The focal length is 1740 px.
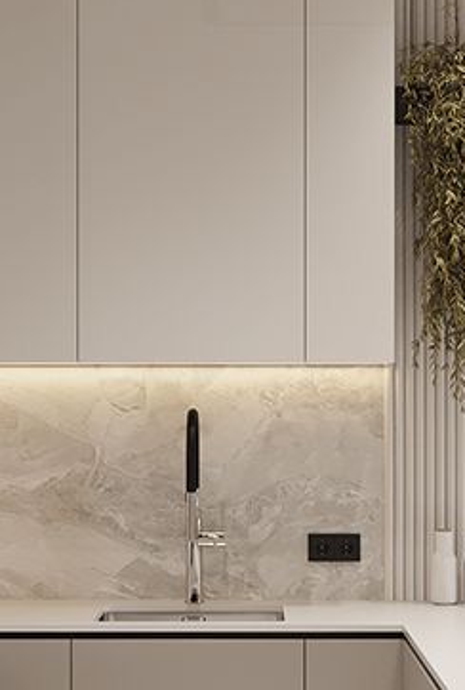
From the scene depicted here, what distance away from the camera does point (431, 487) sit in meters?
4.50

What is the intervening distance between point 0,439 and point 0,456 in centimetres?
4

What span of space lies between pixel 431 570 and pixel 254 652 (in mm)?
628

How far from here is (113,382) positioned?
4.52 metres

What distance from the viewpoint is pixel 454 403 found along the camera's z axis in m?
4.51

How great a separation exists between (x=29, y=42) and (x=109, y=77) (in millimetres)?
211

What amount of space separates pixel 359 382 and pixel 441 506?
39 centimetres

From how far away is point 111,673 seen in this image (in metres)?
4.00

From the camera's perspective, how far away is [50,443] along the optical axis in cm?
452

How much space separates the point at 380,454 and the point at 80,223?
99 centimetres

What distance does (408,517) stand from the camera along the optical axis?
449 centimetres

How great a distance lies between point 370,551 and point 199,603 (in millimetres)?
474

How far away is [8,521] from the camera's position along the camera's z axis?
14.8ft

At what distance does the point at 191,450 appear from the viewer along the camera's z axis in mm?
4272

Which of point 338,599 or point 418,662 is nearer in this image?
point 418,662

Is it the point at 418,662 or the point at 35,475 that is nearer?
the point at 418,662

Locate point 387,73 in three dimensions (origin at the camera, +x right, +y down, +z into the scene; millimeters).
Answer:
(377, -658, 4243)

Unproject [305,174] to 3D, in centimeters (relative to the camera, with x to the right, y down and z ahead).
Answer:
(18, -41, 422)

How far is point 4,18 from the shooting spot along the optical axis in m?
4.24

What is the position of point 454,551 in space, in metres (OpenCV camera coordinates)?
(0.57, 0.53, 4.41)
